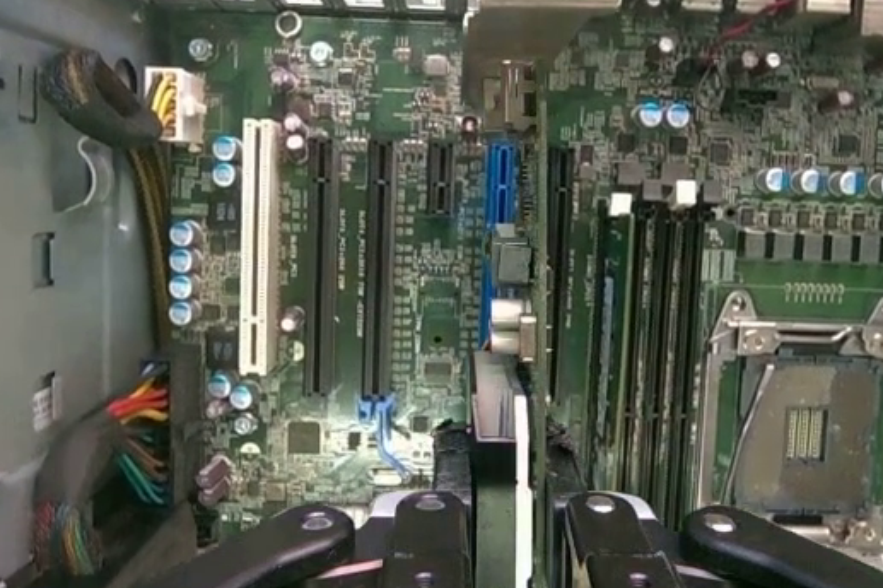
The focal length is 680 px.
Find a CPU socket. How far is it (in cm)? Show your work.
Pixel: (806, 419)
Opposite edges: (803, 516), (812, 321)
Apparent size = sqrt((812 - 803)^2 + (516 - 321)^2) = 195 px
Physical size: about 7.3 cm
Distance = focal length * physical size / apparent size = 680 * 7.3 / 195 = 25.5 cm
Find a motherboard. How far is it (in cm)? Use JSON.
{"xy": [431, 317], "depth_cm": 24.0}
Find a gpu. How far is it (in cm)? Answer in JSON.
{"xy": [499, 462], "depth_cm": 12.8}
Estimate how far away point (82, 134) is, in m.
0.18
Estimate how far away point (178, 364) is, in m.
0.22
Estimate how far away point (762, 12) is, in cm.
22.3
